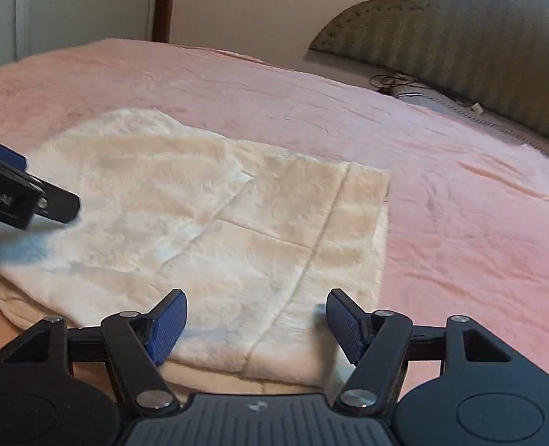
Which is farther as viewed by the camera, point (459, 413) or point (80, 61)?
point (80, 61)

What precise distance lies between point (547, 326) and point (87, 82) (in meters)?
0.687

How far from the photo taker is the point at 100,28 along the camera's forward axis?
116.2cm

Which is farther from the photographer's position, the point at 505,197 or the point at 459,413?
the point at 505,197

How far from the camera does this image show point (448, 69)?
1248mm

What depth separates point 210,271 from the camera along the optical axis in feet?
0.591

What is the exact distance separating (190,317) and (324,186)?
13.1 cm

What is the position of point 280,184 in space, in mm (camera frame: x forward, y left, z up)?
(244, -4, 27)

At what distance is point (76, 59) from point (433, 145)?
707mm

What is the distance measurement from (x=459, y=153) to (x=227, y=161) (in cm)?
43.0

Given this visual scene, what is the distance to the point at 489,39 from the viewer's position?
43.80 inches

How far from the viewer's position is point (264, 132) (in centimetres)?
42.8

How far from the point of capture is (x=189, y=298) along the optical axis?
0.161 m

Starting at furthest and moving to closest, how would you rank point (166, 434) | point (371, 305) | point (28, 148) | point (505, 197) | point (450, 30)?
point (450, 30) > point (505, 197) > point (28, 148) > point (371, 305) > point (166, 434)

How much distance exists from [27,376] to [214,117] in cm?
42.8

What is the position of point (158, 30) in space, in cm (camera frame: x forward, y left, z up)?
(152.0, 58.9, 99.3)

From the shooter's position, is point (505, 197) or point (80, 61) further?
point (80, 61)

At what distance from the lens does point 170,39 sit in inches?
62.07

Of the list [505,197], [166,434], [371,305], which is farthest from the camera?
[505,197]

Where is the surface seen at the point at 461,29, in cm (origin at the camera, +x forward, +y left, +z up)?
(113.7, -79.3, 80.2)

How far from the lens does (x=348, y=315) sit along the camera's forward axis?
0.362ft

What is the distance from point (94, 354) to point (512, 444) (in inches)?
3.91

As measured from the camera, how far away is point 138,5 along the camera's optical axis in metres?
1.325
